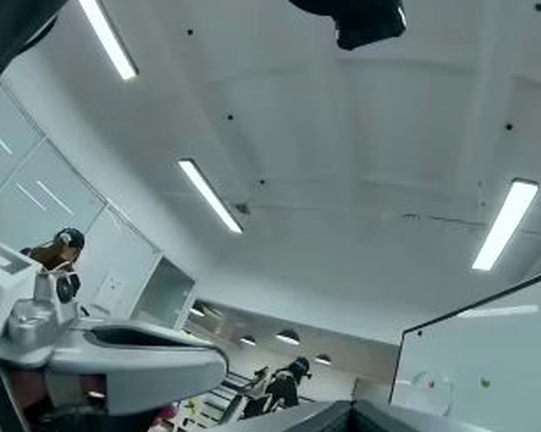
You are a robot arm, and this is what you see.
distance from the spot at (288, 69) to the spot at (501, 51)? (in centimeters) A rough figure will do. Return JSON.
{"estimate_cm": 189}
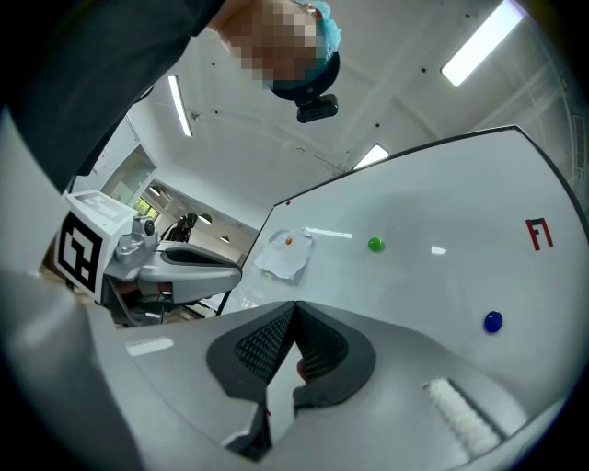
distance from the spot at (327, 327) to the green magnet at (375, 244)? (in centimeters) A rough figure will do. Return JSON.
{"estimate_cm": 26}
